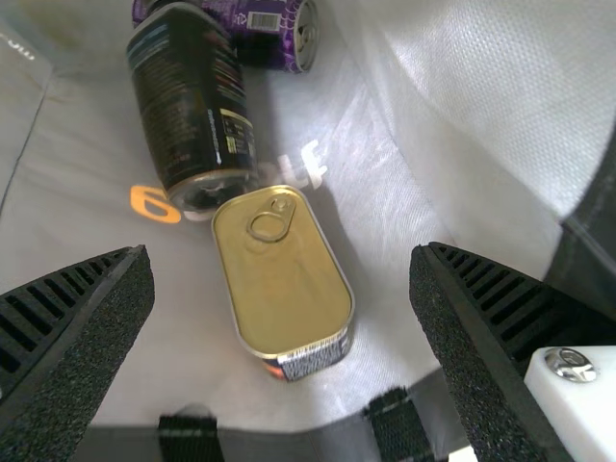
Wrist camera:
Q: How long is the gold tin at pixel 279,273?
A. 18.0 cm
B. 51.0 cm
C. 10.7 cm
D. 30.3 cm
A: C
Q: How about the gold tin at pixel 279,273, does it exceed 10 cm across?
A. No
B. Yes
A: A
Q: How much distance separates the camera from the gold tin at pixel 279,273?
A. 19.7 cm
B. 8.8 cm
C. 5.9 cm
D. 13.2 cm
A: A
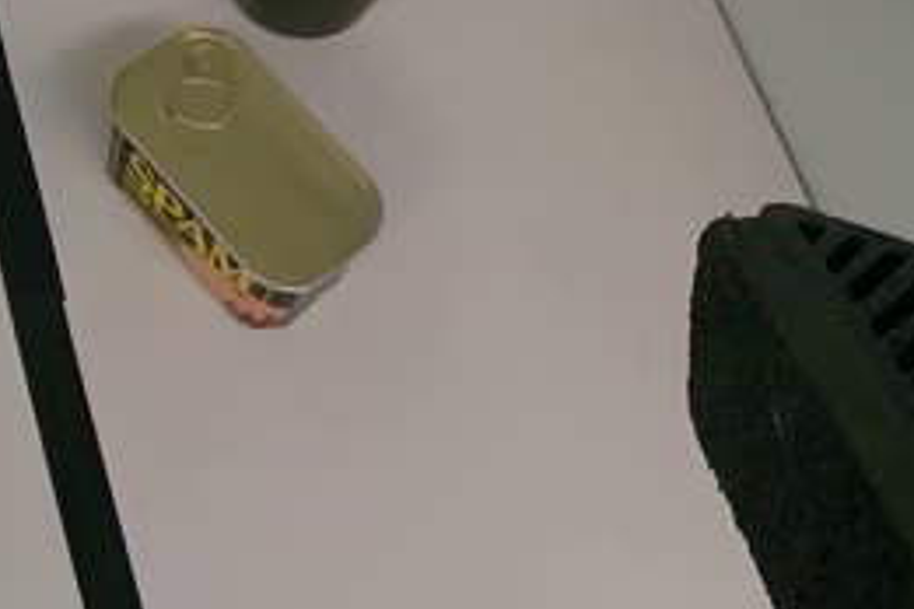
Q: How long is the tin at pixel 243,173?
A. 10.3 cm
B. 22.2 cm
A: A
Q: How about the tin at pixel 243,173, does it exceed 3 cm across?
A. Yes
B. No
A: A
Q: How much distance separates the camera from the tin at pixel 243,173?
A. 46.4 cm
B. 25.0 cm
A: A
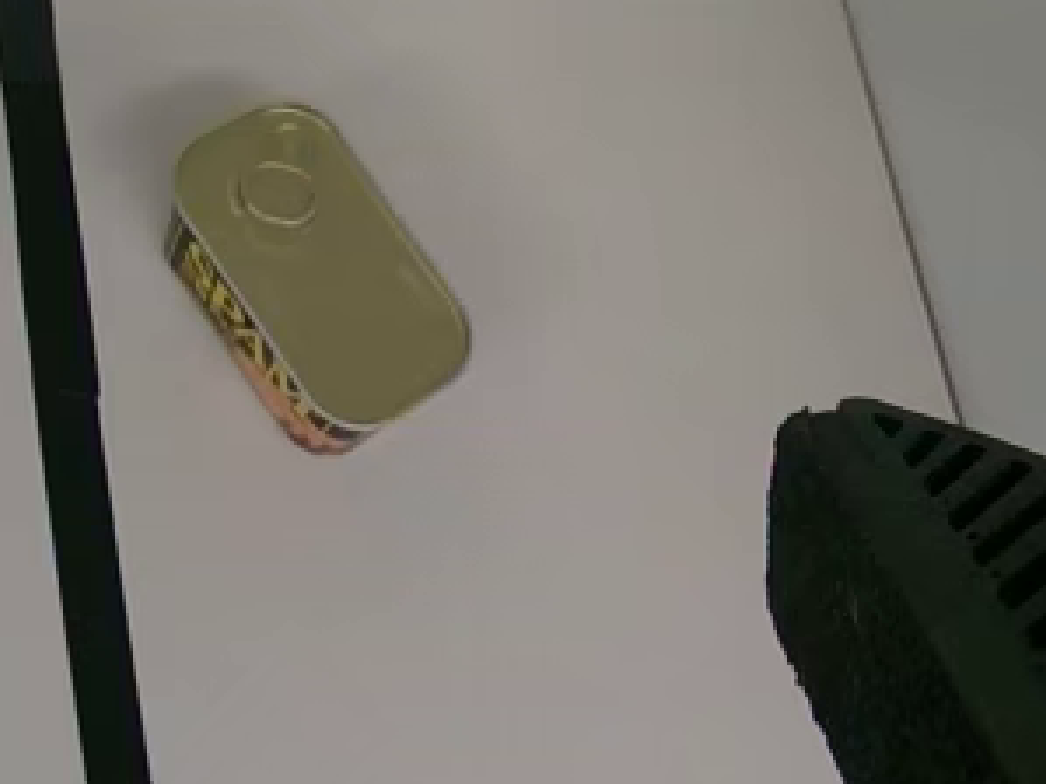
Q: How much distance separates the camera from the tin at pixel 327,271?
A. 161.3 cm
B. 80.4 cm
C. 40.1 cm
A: C
